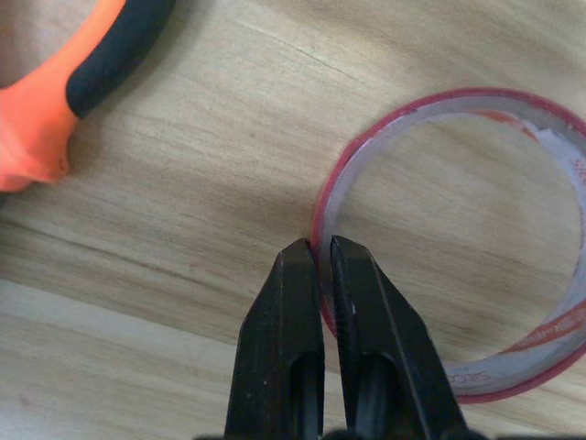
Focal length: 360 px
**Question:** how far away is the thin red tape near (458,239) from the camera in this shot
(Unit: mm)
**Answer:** 113

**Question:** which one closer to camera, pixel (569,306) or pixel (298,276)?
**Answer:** pixel (298,276)

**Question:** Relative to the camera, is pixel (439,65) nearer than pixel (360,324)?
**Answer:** no

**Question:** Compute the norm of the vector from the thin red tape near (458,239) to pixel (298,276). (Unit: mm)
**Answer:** 63

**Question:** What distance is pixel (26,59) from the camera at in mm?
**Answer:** 85

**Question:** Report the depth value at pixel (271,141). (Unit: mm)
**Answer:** 98

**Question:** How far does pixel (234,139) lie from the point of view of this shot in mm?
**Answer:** 97

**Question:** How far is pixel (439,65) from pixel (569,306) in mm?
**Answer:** 90

